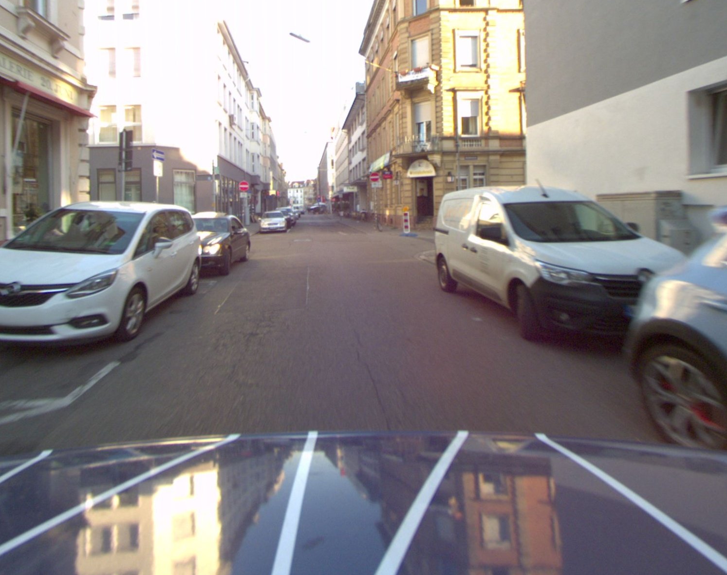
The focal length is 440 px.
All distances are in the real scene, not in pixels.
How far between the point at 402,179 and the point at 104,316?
23.9 m

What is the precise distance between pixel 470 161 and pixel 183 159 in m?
16.7

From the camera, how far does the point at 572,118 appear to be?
9769mm

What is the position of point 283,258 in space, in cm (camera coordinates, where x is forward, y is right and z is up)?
(1411, -264, 93)

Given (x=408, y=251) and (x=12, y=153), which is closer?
(x=12, y=153)

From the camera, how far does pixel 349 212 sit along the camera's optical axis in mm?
61389

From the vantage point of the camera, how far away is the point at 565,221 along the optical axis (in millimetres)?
6708

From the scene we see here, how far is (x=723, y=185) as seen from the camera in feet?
21.9

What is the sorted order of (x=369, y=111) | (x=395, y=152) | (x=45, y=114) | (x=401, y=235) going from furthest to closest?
(x=369, y=111)
(x=395, y=152)
(x=401, y=235)
(x=45, y=114)

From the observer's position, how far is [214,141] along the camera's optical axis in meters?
26.3

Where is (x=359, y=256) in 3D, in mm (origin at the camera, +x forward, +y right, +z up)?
(14262, -219, 1008)

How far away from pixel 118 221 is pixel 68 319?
1986 millimetres

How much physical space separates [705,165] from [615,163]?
1658mm

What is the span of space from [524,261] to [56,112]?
10133mm

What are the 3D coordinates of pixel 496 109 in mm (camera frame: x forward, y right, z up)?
(24885, 7484, 10087)

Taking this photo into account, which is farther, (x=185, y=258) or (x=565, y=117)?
(x=565, y=117)

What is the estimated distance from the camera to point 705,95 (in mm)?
6757

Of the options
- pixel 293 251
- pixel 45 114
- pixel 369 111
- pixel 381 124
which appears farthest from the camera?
pixel 369 111

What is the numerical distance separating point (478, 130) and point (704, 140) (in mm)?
19275

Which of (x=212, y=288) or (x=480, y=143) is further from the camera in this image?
(x=480, y=143)

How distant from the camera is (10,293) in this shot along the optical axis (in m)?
4.17

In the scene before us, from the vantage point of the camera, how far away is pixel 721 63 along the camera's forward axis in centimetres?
639

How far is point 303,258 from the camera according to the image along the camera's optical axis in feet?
45.8
